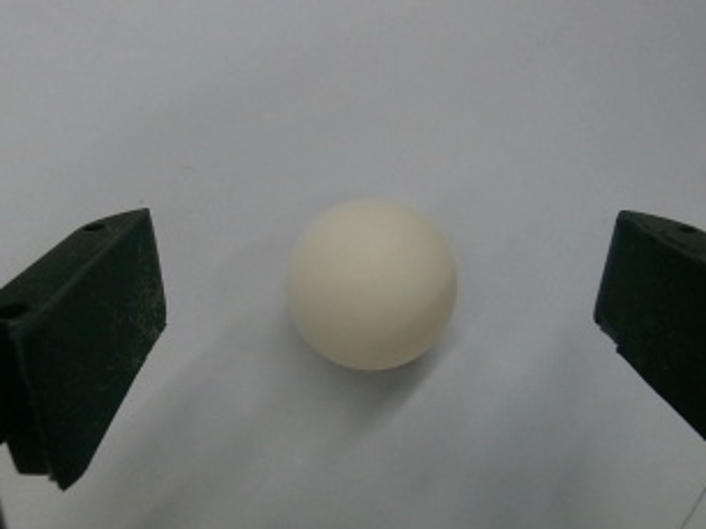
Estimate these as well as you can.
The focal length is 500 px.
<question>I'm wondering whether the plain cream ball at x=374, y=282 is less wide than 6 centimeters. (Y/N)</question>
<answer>Y.</answer>
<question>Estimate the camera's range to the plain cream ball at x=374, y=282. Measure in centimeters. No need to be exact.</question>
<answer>10 centimeters.</answer>
